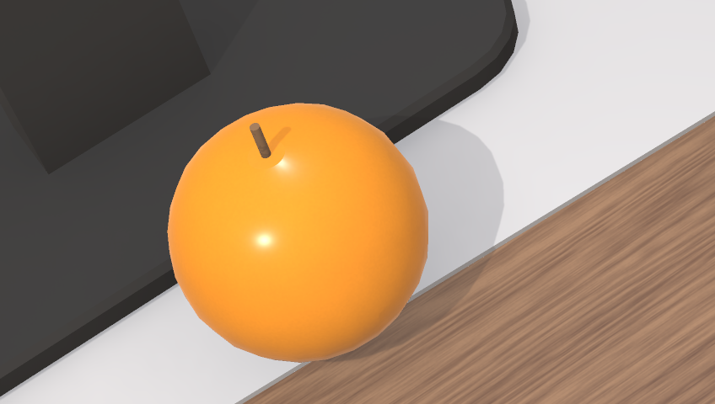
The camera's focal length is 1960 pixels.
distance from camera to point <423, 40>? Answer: around 55.6 centimeters
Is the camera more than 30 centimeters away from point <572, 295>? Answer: yep
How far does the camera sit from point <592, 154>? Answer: around 52.7 centimeters
